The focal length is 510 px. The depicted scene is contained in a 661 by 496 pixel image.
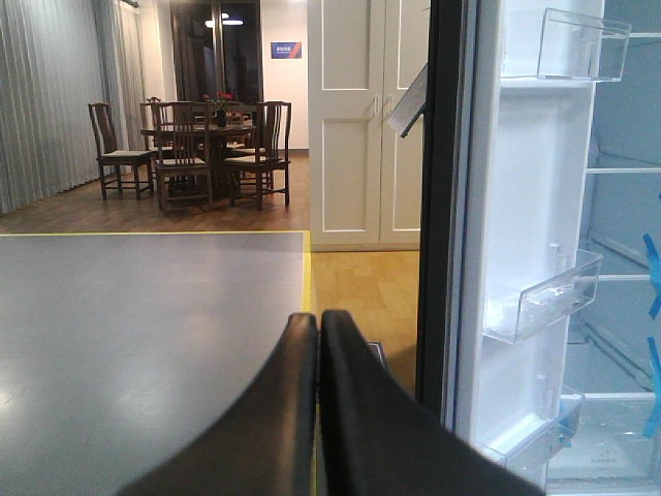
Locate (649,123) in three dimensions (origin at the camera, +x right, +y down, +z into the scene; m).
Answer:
(0.812, -0.248, 1.265)

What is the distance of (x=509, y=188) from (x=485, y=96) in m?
0.178

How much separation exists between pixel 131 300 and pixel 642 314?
2379 millimetres

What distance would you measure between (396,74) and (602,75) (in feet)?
8.515

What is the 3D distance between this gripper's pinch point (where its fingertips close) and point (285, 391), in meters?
0.038

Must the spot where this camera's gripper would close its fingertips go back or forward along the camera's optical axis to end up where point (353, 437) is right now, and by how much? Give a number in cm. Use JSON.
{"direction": "back", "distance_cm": 4.9}

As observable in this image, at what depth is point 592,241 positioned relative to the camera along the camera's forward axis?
59.91 inches

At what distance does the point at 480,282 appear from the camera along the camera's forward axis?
2.443 ft

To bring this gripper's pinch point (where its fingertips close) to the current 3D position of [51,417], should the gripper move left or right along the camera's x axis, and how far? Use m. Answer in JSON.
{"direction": "left", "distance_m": 0.914}

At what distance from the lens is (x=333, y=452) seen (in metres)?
0.096

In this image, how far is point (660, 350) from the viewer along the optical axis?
123.1cm

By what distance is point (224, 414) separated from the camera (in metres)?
0.076

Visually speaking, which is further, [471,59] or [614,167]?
[614,167]

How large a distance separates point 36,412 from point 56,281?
151.0 centimetres

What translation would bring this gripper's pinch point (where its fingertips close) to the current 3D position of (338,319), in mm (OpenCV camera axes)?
(4, -8, -5)

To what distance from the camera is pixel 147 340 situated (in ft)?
7.611

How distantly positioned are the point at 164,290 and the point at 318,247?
3.808 feet

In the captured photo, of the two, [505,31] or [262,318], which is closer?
[505,31]

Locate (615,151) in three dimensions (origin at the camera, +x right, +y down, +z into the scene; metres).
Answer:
(0.807, -0.199, 1.402)

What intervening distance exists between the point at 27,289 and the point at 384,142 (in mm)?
2379

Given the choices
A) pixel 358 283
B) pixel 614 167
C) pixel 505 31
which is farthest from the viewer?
pixel 358 283

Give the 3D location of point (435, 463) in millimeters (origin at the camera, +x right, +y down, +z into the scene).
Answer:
(14, 29, 63)

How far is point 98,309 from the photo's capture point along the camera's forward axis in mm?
2693

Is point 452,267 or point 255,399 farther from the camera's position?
point 452,267

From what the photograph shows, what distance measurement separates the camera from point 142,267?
3363 millimetres

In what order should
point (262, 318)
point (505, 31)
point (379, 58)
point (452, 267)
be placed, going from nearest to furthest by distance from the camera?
point (505, 31) < point (452, 267) < point (262, 318) < point (379, 58)

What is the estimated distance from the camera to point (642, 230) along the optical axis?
1.300m
